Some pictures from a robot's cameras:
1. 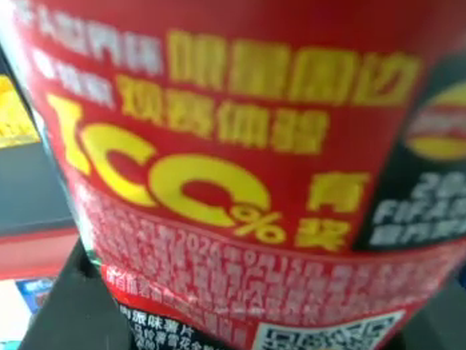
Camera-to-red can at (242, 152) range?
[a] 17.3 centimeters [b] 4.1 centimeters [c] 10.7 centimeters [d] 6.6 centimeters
b
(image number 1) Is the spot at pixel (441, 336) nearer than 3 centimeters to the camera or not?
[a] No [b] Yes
a
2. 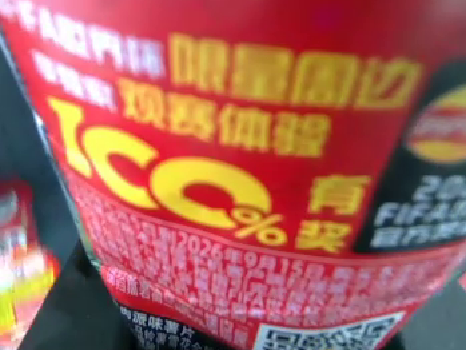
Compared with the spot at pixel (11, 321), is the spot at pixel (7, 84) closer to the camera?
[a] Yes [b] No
b
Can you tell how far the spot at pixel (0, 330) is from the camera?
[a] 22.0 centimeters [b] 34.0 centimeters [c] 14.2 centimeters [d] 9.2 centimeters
b
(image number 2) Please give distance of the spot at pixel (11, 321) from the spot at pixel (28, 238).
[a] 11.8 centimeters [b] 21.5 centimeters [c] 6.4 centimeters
a
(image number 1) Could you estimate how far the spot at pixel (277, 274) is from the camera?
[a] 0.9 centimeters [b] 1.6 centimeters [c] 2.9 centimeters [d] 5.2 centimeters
d
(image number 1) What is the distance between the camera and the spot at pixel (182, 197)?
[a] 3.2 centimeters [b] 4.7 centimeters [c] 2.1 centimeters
b
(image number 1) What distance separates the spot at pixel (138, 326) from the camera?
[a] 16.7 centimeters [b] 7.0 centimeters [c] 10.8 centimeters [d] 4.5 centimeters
b
